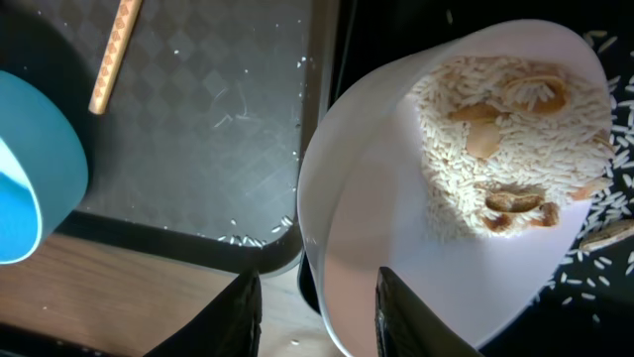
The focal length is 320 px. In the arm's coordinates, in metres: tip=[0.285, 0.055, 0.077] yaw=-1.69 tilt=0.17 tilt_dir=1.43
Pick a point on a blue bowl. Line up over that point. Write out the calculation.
Blue bowl: at (43, 157)
Going straight down, the gripper lands at: (341, 175)
Error right in the picture ≈ -0.155 m
Error up in the picture ≈ 0.011 m
Picture right, in the arm's axes = (cos(yaw), sin(yaw)) = (cos(-1.69), sin(-1.69)) = (-0.119, -0.993)
Picture up, in the arm's axes = (-sin(yaw), cos(yaw)) = (0.993, -0.119)
Move = error right · picture right + error up · picture up = -0.155 · (-0.119, -0.993) + 0.011 · (0.993, -0.119) = (0.029, 0.153) m
Goal = tip + move = (0.285, 0.055) + (0.029, 0.153) = (0.314, 0.208) m
Distance to move = √(0.029² + 0.153²) = 0.156 m
Lined up already (within 0.02 m)? 0.156 ≥ 0.02, so no
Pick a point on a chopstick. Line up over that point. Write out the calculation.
Chopstick: at (122, 39)
Going straight down, the gripper lands at: (341, 175)
Error right in the picture ≈ -0.113 m
Error up in the picture ≈ 0.068 m
Picture right, in the arm's axes = (cos(yaw), sin(yaw)) = (cos(-1.69), sin(-1.69)) = (-0.119, -0.993)
Picture up, in the arm's axes = (-sin(yaw), cos(yaw)) = (0.993, -0.119)
Move = error right · picture right + error up · picture up = -0.113 · (-0.119, -0.993) + 0.068 · (0.993, -0.119) = (0.081, 0.104) m
Goal = tip + move = (0.285, 0.055) + (0.081, 0.104) = (0.366, 0.159) m
Distance to move = √(0.081² + 0.104²) = 0.132 m
Lined up already (within 0.02 m)? 0.132 ≥ 0.02, so no
